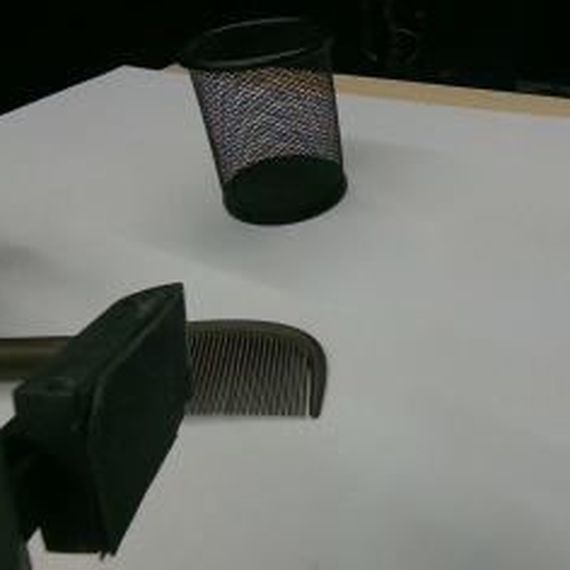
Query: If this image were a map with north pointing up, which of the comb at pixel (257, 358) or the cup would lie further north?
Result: the cup
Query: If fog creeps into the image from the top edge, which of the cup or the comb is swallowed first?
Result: the cup
